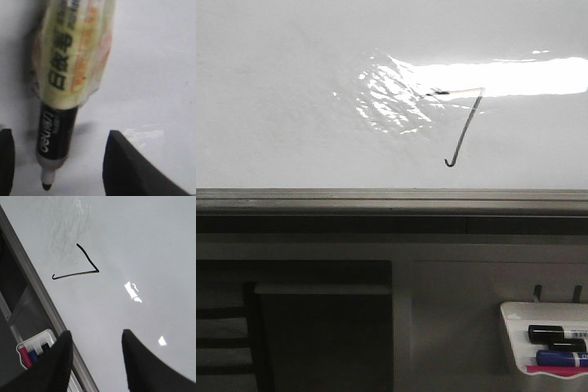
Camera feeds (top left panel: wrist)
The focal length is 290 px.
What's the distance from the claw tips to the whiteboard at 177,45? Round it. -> Around 7 cm, I'd say.
